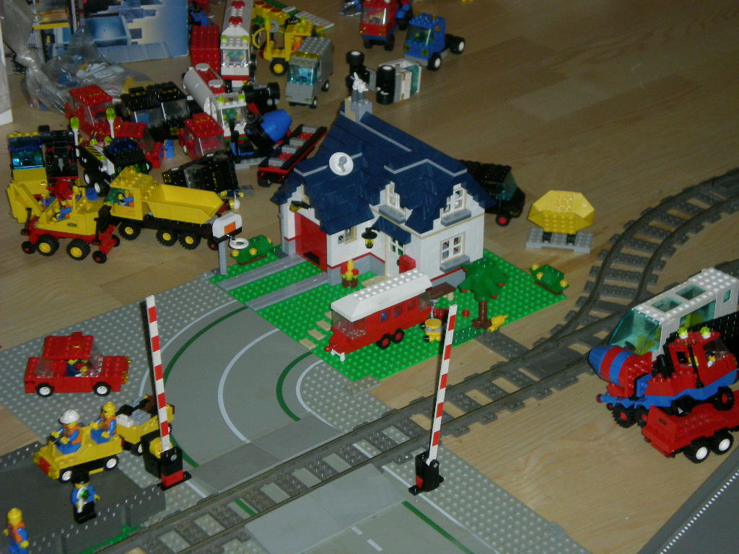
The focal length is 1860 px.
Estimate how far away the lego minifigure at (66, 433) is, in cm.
154.7
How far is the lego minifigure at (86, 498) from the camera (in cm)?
150.3
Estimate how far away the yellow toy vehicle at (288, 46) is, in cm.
227.5
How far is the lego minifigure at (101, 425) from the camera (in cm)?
155.9
